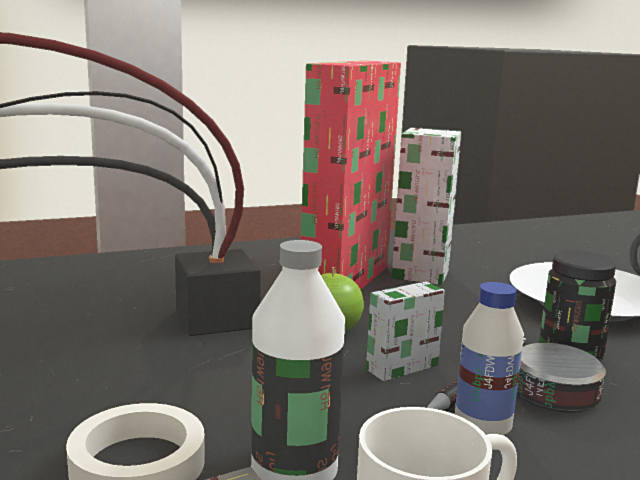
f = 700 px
> What depth would a depth sensor at the camera report for the bottle at (490, 361) (centimetres)?
58.8cm
> What depth would a depth sensor at the camera report for the spot at (290, 332) (centimetres)?
48.8cm
> What depth would a depth sensor at the camera report for the spot at (526, 208) (centimetres)?
221.3cm
> What depth would a depth sensor at the camera report for the box at (350, 164) (centimetres)?
84.2cm
> What depth would a depth sensor at the camera report for the spot at (458, 202) (centimetres)?
230.1cm
> What depth would a depth sensor at the camera report for the spot at (70, 228) (centimetres)?
454.6cm
